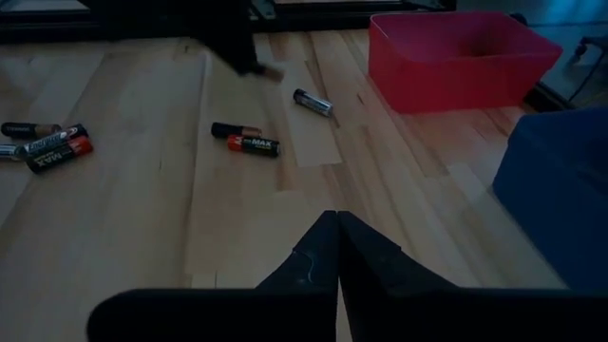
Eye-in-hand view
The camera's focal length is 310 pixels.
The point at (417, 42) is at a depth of 0.405 metres.
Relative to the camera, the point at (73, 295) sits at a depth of 0.194 metres.
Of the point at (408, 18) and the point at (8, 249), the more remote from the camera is the point at (408, 18).
